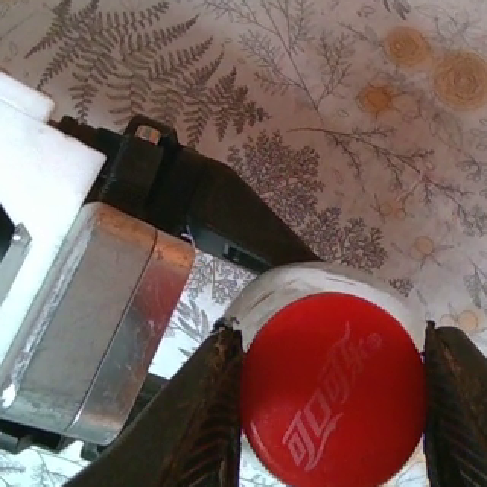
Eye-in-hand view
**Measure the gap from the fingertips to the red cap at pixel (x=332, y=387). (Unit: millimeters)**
6

